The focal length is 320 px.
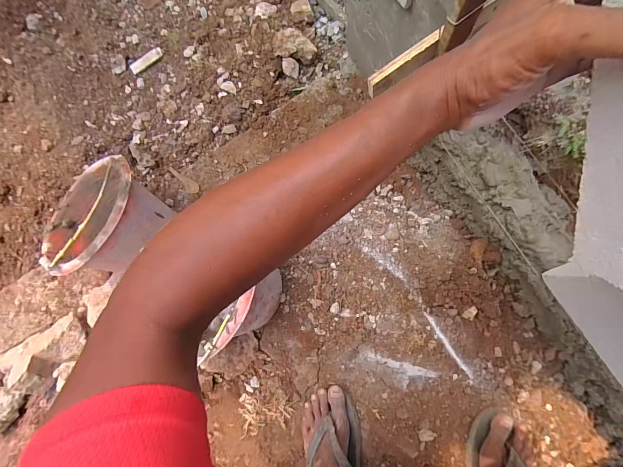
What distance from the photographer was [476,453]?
1.891 ft

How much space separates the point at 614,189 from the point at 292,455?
0.69 metres

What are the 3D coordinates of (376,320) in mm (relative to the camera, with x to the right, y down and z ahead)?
(134, 179, 652)

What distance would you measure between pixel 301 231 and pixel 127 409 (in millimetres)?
139

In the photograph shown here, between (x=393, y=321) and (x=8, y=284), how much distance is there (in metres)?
1.06

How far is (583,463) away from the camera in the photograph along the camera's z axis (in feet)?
1.89

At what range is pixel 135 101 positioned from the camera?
925mm

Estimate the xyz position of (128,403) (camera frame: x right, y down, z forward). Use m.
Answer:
(-0.091, 0.085, 0.158)

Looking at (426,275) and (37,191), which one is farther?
(37,191)

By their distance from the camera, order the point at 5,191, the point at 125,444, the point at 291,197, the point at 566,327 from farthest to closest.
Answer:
the point at 5,191 > the point at 566,327 > the point at 291,197 > the point at 125,444

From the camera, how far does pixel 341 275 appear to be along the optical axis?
685mm

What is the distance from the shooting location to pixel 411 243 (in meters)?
0.68

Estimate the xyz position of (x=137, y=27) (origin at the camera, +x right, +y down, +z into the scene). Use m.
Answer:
(-0.508, -0.604, 0.933)

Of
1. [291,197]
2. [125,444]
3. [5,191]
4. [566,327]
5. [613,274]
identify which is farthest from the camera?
[5,191]

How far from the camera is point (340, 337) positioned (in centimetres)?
67.2

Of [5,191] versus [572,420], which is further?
[5,191]

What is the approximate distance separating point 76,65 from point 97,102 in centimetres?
13.8

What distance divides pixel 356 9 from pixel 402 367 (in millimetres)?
734

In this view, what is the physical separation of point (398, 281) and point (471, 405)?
10.30 inches

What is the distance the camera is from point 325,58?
89.4 cm

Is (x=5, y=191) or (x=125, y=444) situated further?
(x=5, y=191)

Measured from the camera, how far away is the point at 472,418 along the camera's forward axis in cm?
59.4

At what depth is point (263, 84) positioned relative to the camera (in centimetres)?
88.9
